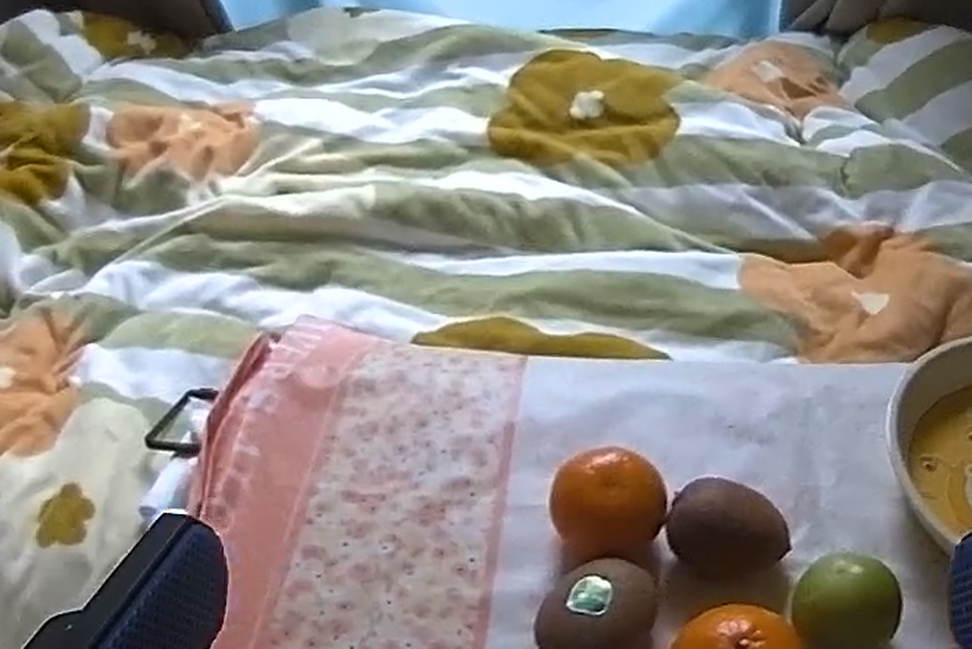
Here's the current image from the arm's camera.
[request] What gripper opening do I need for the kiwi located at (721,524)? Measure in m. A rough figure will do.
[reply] About 0.06 m.
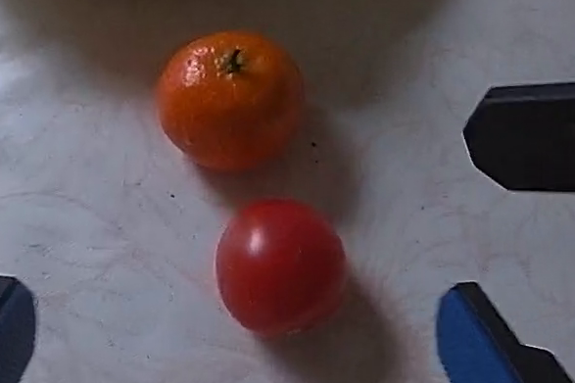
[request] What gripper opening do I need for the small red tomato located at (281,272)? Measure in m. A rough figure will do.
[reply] About 0.03 m.
